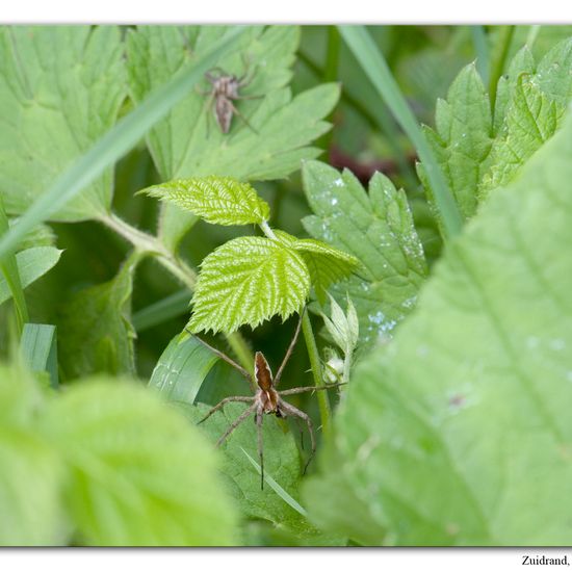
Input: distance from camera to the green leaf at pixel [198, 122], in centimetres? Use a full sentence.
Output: The green leaf at pixel [198, 122] is at a depth of 27.0 centimetres.
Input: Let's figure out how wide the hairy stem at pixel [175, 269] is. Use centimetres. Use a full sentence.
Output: The width across the hairy stem at pixel [175, 269] works out to 0.3 centimetres.
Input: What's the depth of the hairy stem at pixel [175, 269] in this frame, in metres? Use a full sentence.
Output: The distance between the lens and the hairy stem at pixel [175, 269] is 0.254 metres.
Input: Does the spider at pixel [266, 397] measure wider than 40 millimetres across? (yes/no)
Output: No
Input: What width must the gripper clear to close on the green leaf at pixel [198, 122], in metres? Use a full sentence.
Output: The breadth of the green leaf at pixel [198, 122] is about 0.043 metres.
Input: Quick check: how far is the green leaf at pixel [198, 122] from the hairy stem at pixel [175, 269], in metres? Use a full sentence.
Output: The actual distance between the green leaf at pixel [198, 122] and the hairy stem at pixel [175, 269] is close to 0.036 metres.
